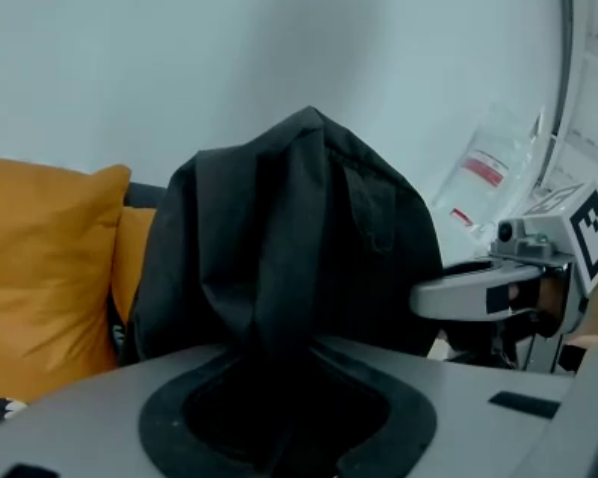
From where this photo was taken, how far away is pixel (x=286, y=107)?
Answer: 0.410 metres.
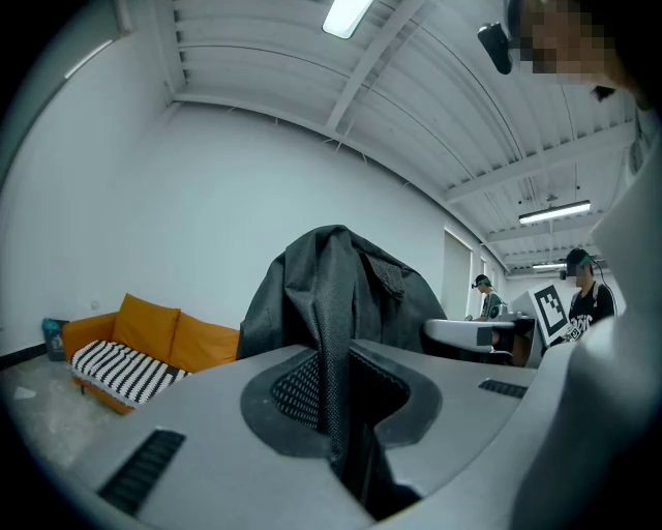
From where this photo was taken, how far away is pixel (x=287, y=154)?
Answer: 1.300 metres.
